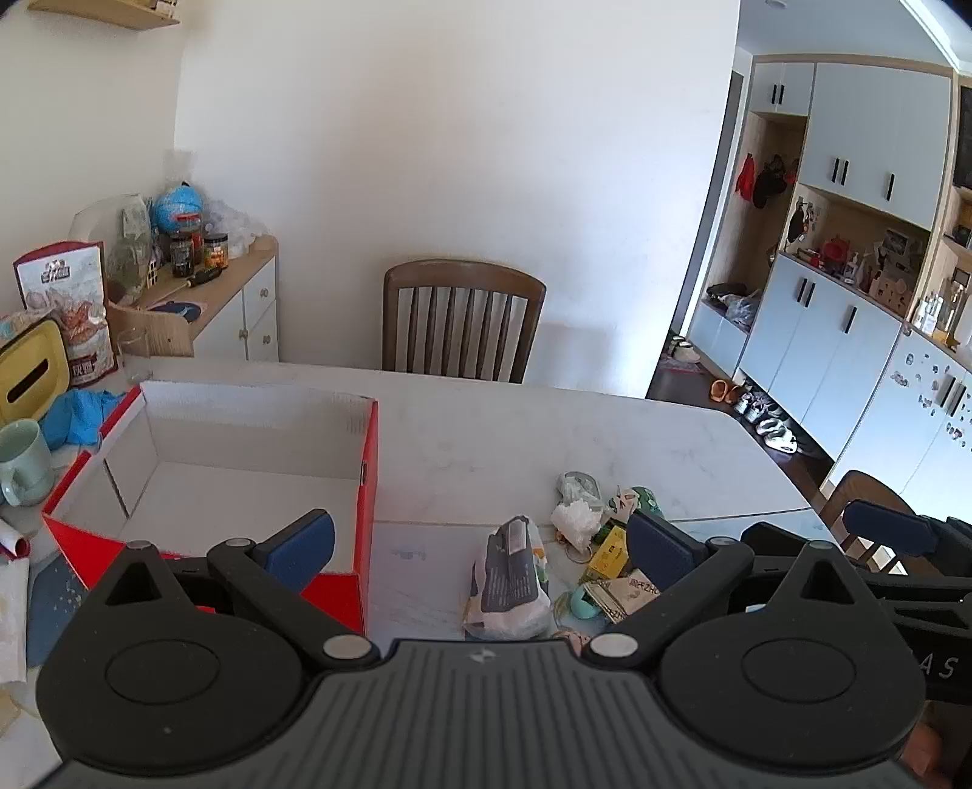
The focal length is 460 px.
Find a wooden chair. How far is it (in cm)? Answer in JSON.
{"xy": [462, 322], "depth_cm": 131.7}
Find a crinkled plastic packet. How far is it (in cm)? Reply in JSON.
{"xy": [508, 583], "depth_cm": 35.7}
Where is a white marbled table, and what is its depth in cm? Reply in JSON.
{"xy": [486, 425], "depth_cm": 62.6}
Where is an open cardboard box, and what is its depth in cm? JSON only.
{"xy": [364, 485], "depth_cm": 35.0}
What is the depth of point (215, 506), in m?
0.41
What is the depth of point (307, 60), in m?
0.88
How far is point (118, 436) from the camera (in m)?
0.35
